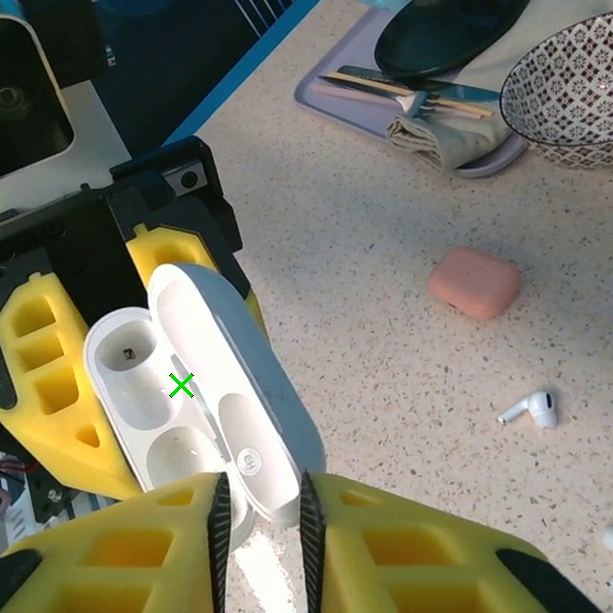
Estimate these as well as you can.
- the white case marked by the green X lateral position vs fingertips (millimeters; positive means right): -19
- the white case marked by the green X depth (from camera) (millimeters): 116
